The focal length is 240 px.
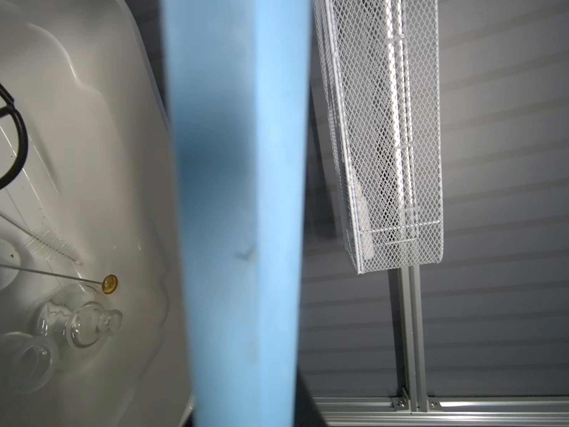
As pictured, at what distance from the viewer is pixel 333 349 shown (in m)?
0.553

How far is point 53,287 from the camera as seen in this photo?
238 mm

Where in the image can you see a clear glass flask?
[82, 325]

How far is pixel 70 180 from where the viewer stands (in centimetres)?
23.9

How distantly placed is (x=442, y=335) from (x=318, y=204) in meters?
0.351

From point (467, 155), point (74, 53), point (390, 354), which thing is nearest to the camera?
point (74, 53)

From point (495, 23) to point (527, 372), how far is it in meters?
0.587

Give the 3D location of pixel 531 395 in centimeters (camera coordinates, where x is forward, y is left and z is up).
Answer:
(54.8, -48.3, -33.7)

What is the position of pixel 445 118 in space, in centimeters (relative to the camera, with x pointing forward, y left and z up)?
(40.4, -24.8, 13.9)

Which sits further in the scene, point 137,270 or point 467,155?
point 467,155

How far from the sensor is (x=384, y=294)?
0.505 meters

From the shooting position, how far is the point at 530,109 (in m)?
0.397

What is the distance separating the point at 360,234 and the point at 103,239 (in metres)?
0.323

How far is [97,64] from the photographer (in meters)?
0.199

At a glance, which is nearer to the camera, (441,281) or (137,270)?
(137,270)

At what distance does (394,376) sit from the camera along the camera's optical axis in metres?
0.563

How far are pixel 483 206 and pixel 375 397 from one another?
1.456 ft

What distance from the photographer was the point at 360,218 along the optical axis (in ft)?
1.160
